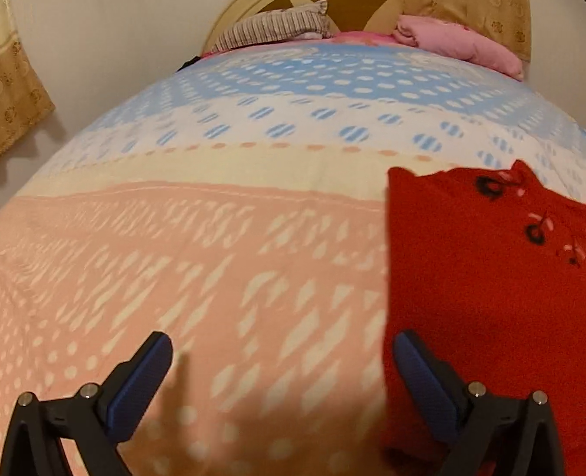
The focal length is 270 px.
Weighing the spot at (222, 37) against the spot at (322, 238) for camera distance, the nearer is the spot at (322, 238).
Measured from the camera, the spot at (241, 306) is 0.129 m away.
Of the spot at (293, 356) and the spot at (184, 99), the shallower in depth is the spot at (293, 356).
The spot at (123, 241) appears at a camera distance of 0.176 m.
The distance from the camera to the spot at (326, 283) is 0.134 m.
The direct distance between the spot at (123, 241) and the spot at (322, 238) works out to 0.149 m.
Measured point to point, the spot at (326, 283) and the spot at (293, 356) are 0.041 m apart.
